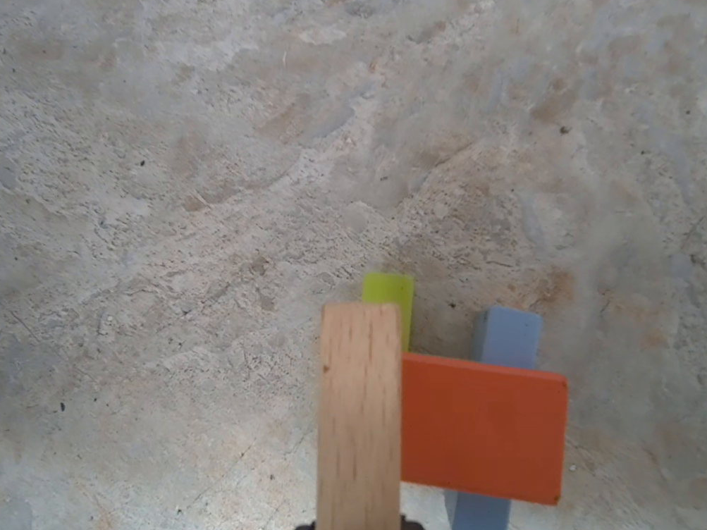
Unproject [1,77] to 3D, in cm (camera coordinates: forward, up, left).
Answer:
(20.2, 7.3, 14.6)

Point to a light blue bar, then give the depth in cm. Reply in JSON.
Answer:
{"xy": [507, 339], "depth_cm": 13.3}

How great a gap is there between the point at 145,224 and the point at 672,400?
0.19 metres

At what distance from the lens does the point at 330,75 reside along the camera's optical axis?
0.18 metres

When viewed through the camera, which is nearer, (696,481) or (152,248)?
(696,481)

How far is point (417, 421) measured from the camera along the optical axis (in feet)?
0.38

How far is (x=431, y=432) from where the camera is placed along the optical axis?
0.382 ft

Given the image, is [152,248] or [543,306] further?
[152,248]

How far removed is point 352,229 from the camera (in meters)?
0.17

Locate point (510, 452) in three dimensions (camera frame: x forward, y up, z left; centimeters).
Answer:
(11.4, -4.3, -3.8)

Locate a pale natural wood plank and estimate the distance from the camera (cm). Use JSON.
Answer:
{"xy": [359, 411], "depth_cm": 8.1}

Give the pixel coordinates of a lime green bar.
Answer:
(389, 295)

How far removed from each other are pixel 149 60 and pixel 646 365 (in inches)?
8.33

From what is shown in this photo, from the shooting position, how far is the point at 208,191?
183 millimetres

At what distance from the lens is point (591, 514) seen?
149mm

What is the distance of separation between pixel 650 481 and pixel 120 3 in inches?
10.12

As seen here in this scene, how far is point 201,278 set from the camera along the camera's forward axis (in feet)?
0.58

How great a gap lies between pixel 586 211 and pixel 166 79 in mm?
166

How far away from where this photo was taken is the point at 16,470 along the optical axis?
177mm

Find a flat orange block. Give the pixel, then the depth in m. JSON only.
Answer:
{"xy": [484, 426], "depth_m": 0.115}
